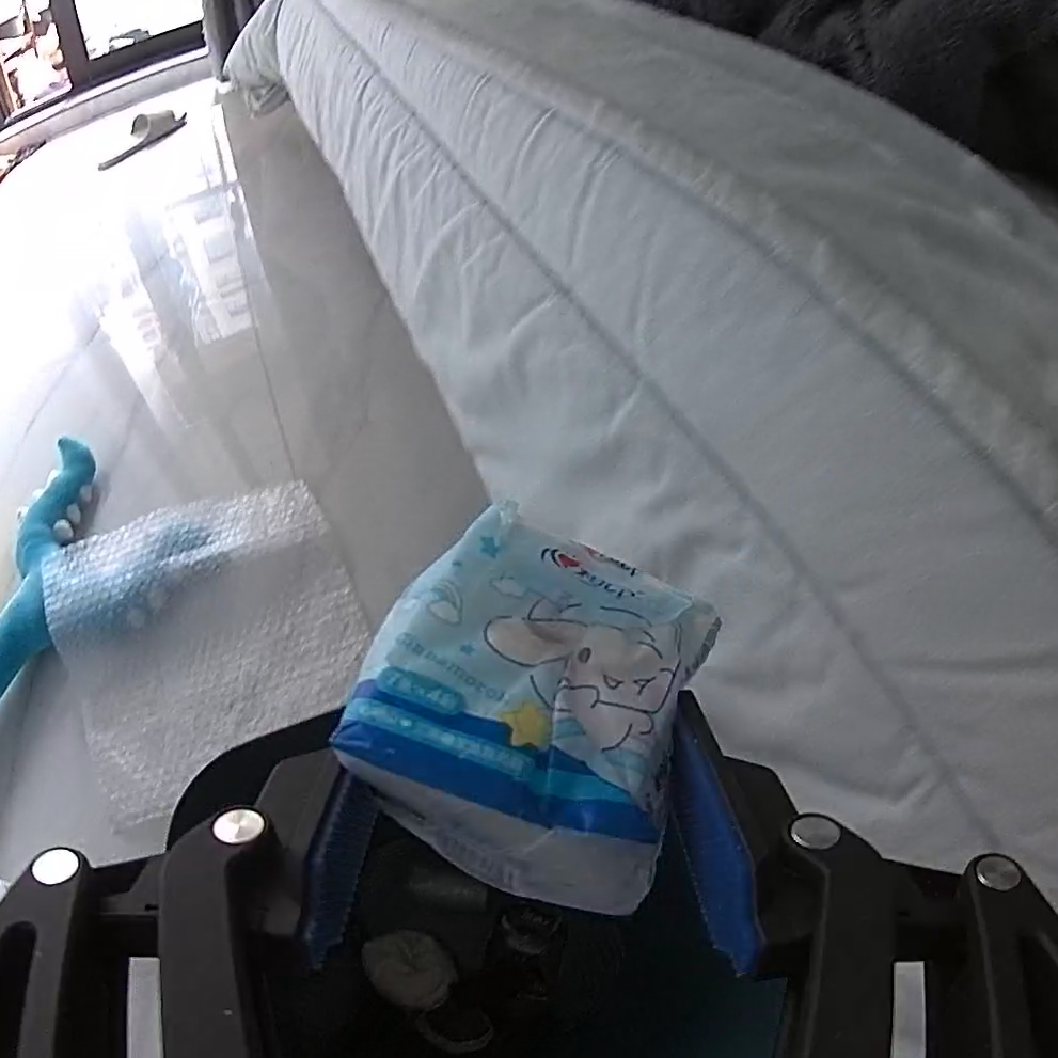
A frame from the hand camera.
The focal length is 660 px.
Prompt: Let's figure out how wide the blue-and-white tissue pack near column 515, row 698 is.
Response: 5.4 centimetres.

